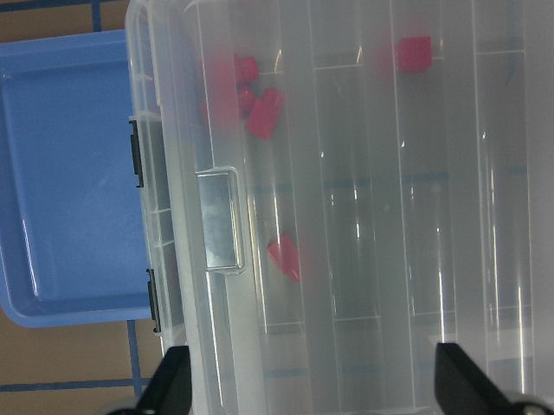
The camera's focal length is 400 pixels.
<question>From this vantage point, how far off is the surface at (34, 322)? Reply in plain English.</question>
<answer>I'd say 46.8 centimetres.</answer>
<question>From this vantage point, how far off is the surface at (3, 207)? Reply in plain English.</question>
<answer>I'd say 47.2 centimetres.</answer>
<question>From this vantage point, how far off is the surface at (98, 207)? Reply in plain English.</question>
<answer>I'd say 48.2 centimetres.</answer>
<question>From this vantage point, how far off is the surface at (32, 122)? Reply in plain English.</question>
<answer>I'd say 47.4 centimetres.</answer>
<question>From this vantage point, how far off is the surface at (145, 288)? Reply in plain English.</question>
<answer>I'd say 48.8 centimetres.</answer>
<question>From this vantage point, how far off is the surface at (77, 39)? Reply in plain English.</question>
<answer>I'd say 44.8 centimetres.</answer>
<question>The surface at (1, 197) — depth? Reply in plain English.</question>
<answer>The camera is 47.1 centimetres from the surface at (1, 197).</answer>
